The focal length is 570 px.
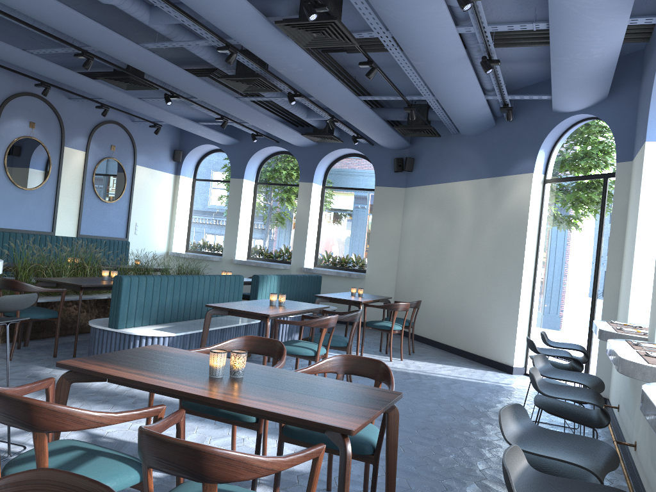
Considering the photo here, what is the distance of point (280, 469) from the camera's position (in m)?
1.78

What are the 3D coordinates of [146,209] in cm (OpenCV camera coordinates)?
(-376, -76, 1175)

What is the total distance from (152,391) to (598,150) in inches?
242

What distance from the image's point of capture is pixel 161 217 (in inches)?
481

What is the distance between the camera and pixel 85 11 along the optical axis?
6739mm

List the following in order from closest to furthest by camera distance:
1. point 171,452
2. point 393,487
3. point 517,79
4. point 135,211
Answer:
point 171,452
point 393,487
point 517,79
point 135,211

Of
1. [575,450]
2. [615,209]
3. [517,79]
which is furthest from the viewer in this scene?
[517,79]

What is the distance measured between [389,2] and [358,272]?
7.21 metres

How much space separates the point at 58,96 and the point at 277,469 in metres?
9.43

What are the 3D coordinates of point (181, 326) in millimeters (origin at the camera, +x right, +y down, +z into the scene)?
(-1504, 826, 5839)

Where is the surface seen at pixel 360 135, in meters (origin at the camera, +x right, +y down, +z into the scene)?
(0.57, -1.96, 10.09)

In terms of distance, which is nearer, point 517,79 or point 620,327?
point 620,327

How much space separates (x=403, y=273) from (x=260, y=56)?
5.31 metres

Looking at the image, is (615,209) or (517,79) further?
(517,79)

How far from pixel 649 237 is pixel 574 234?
186 cm

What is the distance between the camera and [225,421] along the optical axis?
3.17m

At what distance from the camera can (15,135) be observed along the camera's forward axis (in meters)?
8.82

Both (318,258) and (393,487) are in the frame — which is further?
(318,258)

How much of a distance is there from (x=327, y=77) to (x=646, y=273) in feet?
13.2

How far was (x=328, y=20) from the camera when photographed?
4.93 m

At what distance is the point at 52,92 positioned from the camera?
9.38 metres

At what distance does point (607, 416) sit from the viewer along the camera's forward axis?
280 centimetres

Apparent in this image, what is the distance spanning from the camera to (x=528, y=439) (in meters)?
2.19
